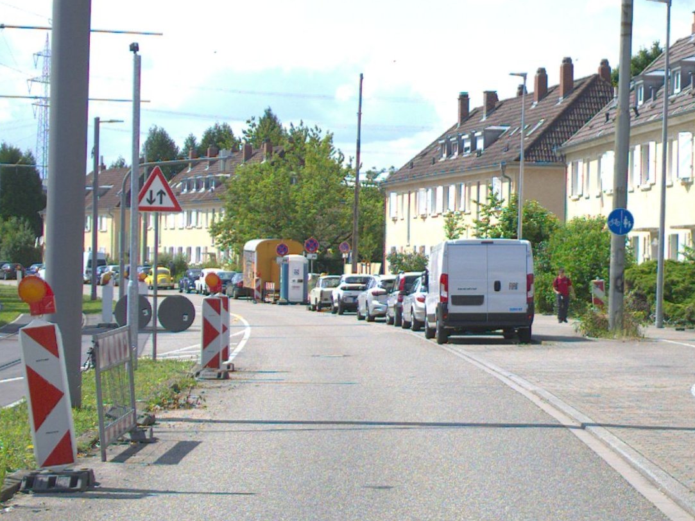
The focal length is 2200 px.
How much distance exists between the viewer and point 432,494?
15080 millimetres

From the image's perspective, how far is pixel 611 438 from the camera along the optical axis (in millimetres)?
20094

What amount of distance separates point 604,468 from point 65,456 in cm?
446

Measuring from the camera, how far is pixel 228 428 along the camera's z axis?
72.5 feet

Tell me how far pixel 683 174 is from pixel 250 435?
158ft

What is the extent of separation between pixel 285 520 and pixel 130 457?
5496 millimetres

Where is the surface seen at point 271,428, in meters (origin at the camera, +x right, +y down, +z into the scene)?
(-0.76, 1.67, 21.95)

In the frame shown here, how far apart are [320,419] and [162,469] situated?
580 centimetres

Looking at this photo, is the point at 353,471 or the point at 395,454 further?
the point at 395,454

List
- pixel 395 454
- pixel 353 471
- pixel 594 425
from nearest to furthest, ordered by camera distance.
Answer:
pixel 353 471 < pixel 395 454 < pixel 594 425

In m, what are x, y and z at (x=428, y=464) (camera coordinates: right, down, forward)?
(0.65, 1.62, 17.51)

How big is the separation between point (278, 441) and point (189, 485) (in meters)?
4.20

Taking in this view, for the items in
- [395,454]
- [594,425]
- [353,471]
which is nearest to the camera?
[353,471]

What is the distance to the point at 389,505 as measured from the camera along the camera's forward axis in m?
14.3

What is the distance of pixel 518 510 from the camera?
45.8 ft

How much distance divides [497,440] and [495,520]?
21.3 feet

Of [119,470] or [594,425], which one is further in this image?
[594,425]

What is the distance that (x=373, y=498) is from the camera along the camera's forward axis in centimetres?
1481

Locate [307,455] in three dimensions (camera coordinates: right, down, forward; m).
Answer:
(-0.34, 1.64, 18.70)

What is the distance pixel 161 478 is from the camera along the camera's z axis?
16.8m

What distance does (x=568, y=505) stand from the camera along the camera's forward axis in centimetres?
1439

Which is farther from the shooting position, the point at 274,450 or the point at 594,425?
the point at 594,425

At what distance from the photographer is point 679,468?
1668 cm
